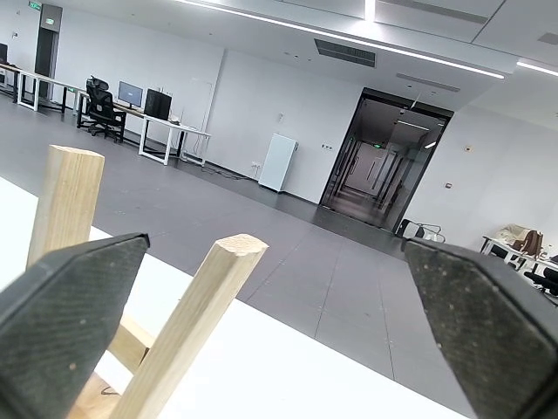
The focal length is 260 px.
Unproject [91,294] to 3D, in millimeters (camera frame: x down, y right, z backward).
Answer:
(17, -46, -65)

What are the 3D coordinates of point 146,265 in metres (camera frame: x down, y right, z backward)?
(0.077, -0.240, -0.484)

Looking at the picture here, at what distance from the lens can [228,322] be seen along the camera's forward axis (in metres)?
0.41

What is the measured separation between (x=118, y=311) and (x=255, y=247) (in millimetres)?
85

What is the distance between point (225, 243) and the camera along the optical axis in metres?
0.14

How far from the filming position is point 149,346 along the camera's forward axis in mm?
181

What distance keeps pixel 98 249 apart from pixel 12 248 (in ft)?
1.64

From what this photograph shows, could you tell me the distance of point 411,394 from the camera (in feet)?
1.28

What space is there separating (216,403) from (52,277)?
11.91 inches

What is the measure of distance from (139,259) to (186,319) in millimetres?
74

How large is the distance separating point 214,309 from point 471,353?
0.13 m

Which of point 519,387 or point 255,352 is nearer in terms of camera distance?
point 519,387

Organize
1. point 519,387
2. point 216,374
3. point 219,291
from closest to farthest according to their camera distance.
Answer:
point 519,387
point 219,291
point 216,374

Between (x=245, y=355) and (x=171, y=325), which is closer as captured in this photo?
(x=171, y=325)

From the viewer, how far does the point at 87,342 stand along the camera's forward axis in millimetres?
65

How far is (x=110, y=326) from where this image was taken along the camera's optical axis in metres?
0.07

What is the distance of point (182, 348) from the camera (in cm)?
15.3

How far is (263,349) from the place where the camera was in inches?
15.16

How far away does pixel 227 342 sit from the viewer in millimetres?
375

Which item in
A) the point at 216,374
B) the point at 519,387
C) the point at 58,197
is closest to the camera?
the point at 519,387

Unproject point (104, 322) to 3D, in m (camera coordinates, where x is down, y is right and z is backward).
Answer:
(0.027, -0.047, -0.071)

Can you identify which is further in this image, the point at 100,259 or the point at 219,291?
the point at 219,291

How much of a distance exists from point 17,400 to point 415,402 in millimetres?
470
